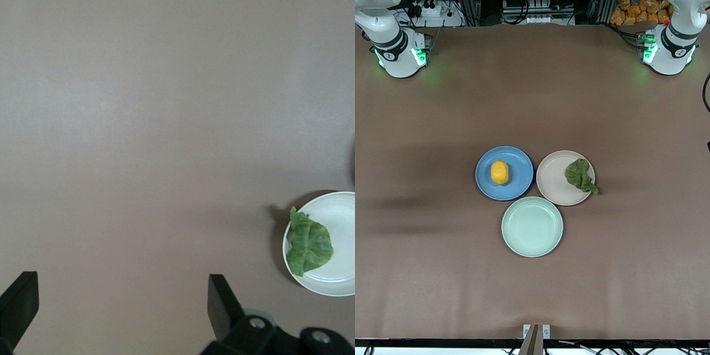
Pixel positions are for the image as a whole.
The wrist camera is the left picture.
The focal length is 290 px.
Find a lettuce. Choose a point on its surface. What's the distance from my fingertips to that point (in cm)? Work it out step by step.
Where the fingertips would meet: pixel (123, 288), depth ≈ 16.4 cm
Lettuce: pixel (309, 245), depth ≈ 53.1 cm
Ahead = object depth - fingertip depth = 53.1 - 16.4 = 36.7 cm
Right of the fingertips ≈ 32.0 cm
Down from the fingertips ≈ 6.1 cm
Distance = sqrt(ahead^2 + right^2 + down^2) = sqrt(36.7^2 + 32.0^2 + 6.1^2) = 49.1 cm
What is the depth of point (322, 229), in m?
0.518
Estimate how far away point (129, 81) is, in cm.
53.5
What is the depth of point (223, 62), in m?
0.514
